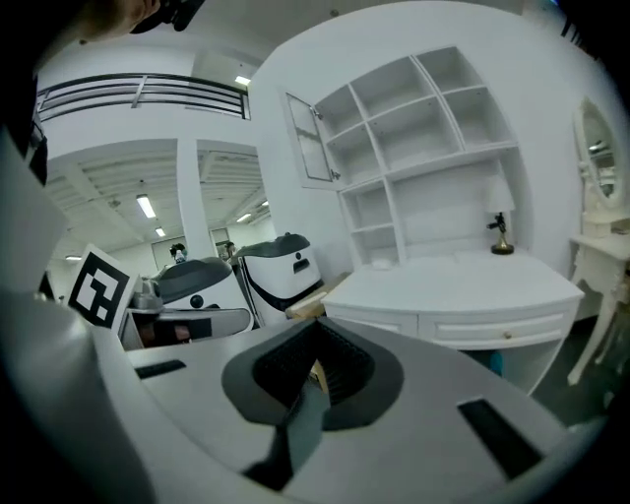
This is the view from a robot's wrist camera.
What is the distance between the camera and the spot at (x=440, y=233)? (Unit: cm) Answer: Estimated at 76.3 cm.
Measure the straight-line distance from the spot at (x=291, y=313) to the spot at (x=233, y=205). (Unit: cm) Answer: Best guess: 470.2 cm.
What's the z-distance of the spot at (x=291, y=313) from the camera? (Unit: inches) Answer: Its depth is about 29.5 in.
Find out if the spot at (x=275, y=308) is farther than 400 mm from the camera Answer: yep
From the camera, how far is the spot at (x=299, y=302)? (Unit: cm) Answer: I'd estimate 85.3 cm.
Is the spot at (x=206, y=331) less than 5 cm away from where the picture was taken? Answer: nope
